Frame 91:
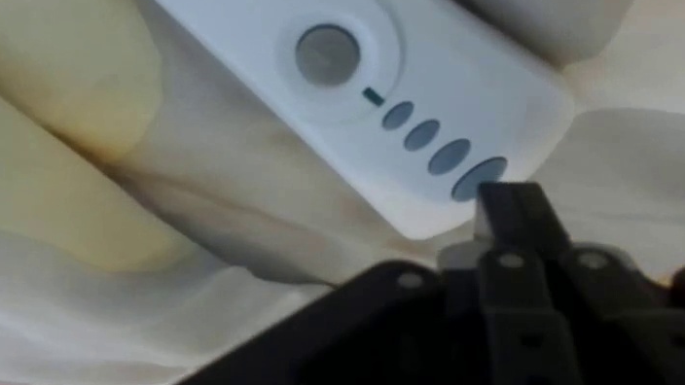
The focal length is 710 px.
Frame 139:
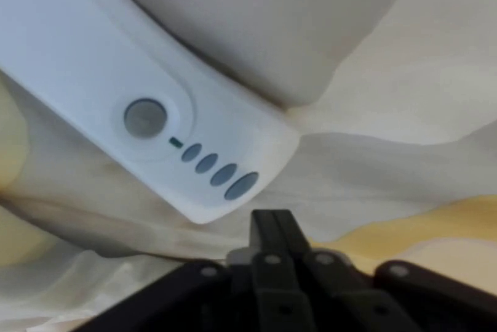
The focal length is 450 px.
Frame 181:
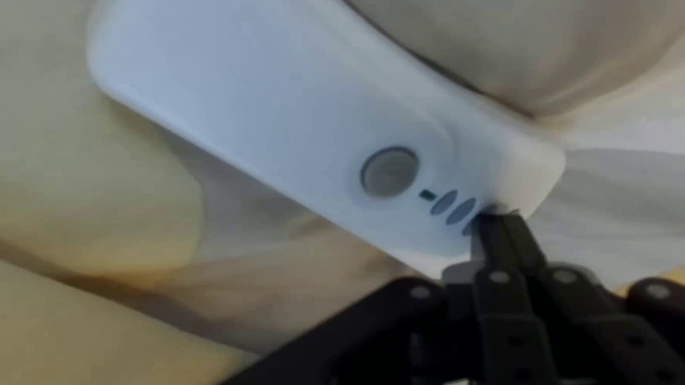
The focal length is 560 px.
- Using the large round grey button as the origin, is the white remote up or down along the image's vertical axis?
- Up
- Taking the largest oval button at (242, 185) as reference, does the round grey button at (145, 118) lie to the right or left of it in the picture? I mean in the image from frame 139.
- Left
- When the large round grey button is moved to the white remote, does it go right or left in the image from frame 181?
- Left
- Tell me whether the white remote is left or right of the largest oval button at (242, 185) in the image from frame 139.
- Left
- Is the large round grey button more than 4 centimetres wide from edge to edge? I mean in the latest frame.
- No
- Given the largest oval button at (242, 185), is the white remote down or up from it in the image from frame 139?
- Up
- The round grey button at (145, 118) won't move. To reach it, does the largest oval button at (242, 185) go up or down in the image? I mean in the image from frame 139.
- Up
